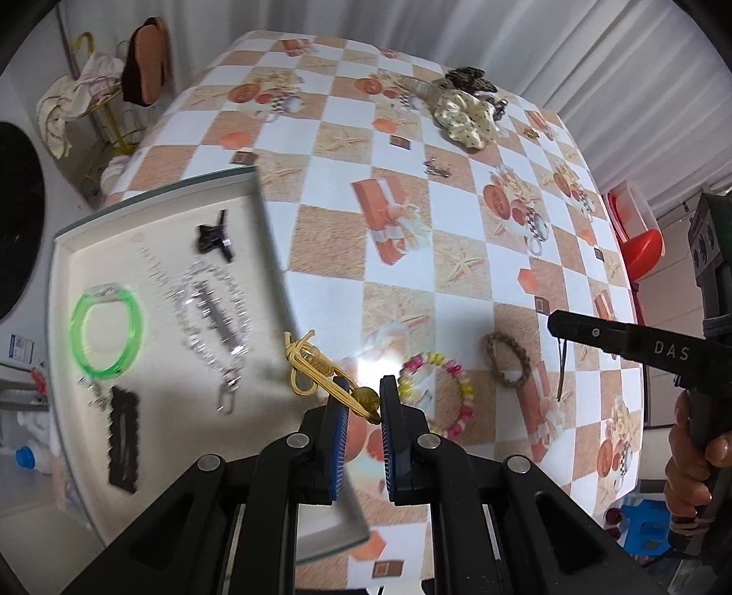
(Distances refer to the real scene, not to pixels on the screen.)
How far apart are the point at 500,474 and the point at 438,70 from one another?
0.623 metres

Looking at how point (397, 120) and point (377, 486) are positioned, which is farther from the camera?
point (397, 120)

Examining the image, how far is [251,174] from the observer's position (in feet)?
0.698

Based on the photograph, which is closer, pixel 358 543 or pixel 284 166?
pixel 358 543

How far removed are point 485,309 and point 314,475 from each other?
23.1cm

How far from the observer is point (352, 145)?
28.9cm

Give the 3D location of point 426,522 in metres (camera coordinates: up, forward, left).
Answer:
(-0.182, 0.181, -0.049)

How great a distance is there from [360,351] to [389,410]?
0.125 m

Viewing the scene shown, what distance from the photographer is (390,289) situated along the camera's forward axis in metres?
0.241

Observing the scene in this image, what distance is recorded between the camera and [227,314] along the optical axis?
196 millimetres

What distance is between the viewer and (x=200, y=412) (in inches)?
6.62

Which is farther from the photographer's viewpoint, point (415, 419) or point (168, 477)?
point (168, 477)

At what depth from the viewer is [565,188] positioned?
386mm

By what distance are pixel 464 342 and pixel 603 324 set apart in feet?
0.411

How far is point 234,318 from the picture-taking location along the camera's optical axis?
0.197 m

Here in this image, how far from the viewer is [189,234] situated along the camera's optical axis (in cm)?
20.7

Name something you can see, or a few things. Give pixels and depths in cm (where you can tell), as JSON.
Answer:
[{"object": "green bangle", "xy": [105, 334]}, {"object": "white jewelry tray", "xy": [141, 223], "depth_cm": 19.6}, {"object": "black hair clip", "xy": [123, 437]}, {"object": "amber bead", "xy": [366, 400], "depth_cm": 11.5}, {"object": "clear bead chain", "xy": [211, 309]}]

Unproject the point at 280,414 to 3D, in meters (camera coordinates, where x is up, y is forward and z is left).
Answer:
(-0.081, 0.184, 0.059)
